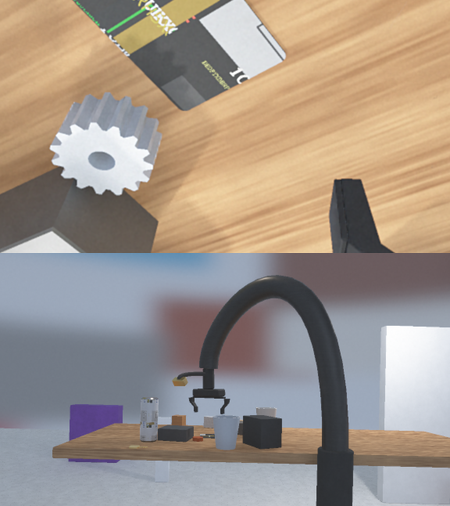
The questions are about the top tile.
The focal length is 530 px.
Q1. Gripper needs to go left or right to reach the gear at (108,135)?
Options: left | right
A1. left

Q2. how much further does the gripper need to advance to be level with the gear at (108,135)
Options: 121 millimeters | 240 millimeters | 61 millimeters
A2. 61 millimeters

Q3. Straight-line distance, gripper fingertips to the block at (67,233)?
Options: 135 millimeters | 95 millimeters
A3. 95 millimeters

